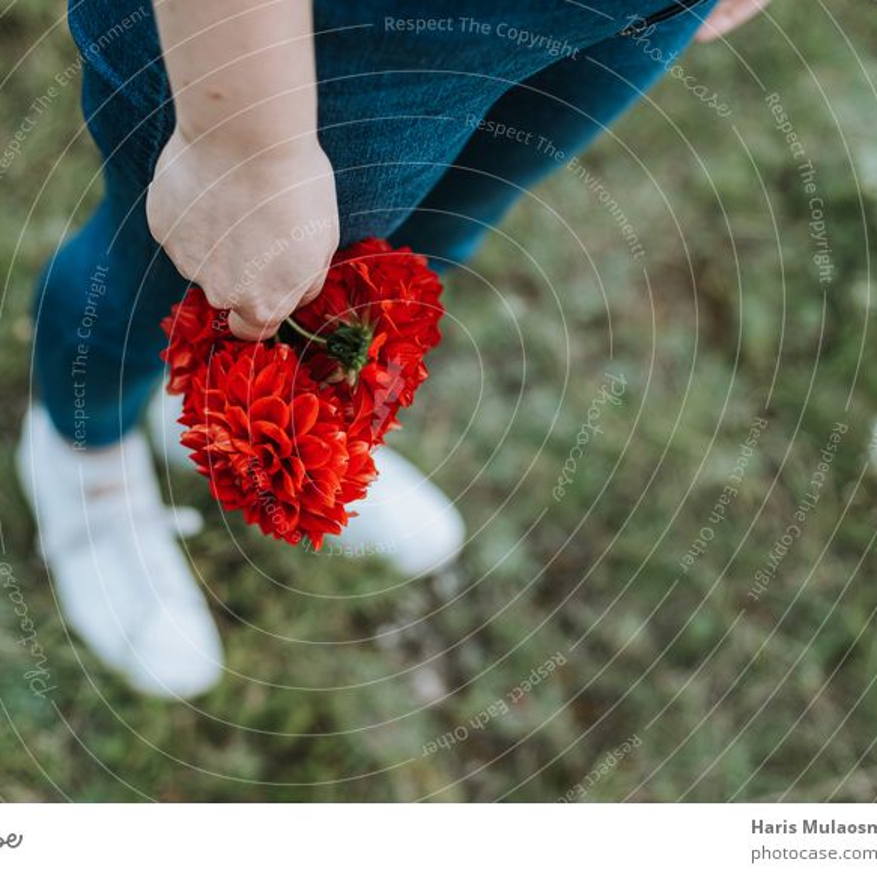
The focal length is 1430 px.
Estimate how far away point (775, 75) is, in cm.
133.3
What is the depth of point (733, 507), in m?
1.201
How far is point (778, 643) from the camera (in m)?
1.169
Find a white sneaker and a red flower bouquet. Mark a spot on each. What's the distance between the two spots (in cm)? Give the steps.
White sneaker: pixel (381, 513), depth ≈ 108.3 cm
Red flower bouquet: pixel (306, 390), depth ≈ 66.5 cm
Offset across the image ≈ 8.6 cm
Depth offset = 108.3 - 66.5 = 41.8 cm
Distance = sqrt(offset across the image^2 + depth offset^2) = sqrt(8.6^2 + 41.8^2) = 42.7 cm
